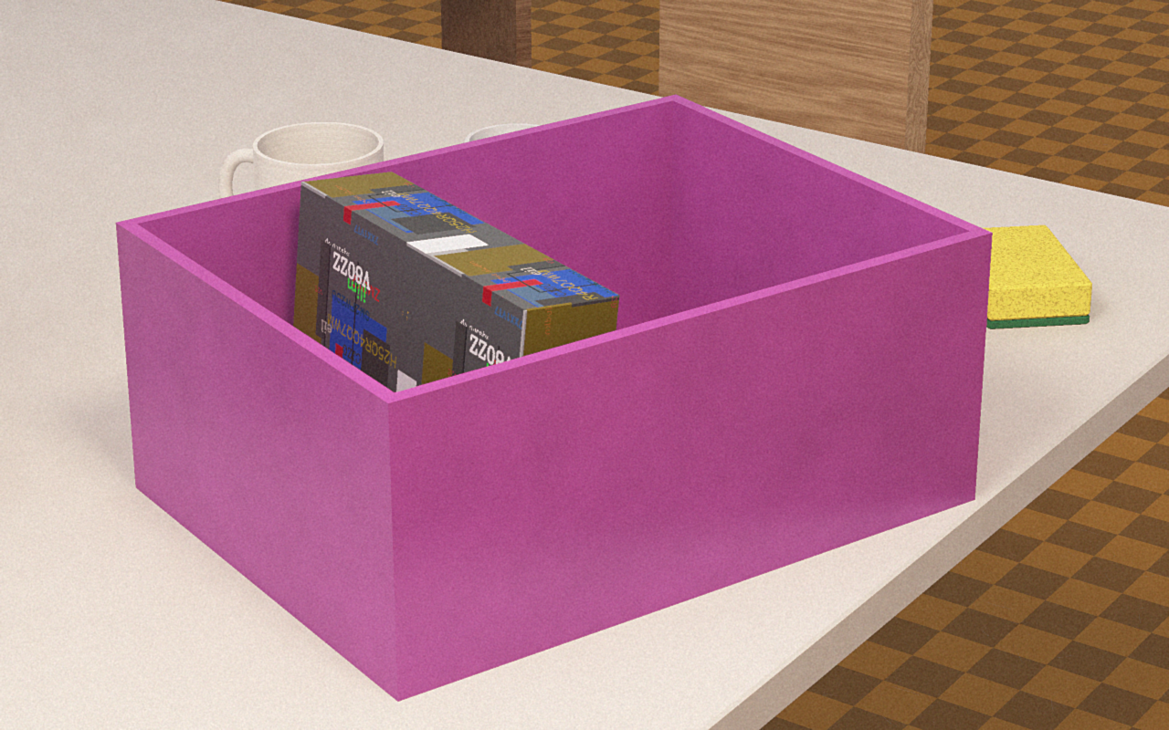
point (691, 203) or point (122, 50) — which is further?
point (122, 50)

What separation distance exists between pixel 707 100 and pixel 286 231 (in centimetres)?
228.7

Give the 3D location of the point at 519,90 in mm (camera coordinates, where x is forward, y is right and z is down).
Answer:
(2316, -55, -232)

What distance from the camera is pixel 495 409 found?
138.2cm

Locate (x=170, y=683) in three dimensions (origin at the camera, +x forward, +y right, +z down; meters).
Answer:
(1.428, -0.216, 0.166)

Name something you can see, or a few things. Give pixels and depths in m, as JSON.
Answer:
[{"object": "sponge", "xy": [1035, 281], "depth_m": 1.848}]

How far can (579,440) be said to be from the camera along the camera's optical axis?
1422mm

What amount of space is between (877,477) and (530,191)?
1.014 feet

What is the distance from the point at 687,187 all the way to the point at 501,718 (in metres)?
0.492

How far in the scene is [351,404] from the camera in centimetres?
137.4

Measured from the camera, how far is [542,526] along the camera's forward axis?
1427mm

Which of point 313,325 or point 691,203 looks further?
point 691,203

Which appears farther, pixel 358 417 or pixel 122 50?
pixel 122 50

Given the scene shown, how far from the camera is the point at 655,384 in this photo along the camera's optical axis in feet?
4.722

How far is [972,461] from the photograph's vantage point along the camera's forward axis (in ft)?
5.270

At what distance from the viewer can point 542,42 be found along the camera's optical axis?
4.625 m

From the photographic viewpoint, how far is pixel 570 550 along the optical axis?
1444mm

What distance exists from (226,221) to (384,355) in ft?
0.439
